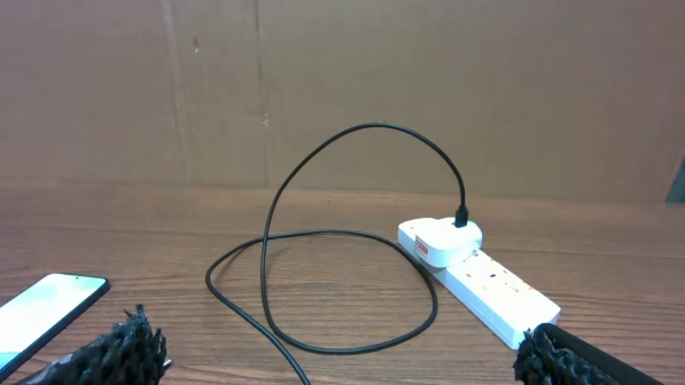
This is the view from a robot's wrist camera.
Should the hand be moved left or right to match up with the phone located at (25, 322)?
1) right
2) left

2) left

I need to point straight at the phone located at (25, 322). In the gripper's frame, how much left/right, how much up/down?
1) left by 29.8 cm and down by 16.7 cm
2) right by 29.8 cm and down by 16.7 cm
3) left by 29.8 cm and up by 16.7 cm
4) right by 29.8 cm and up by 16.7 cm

1) left by 29.8 cm and down by 16.7 cm

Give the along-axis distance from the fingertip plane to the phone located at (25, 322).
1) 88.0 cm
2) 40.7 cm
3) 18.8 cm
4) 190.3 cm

3) 18.8 cm

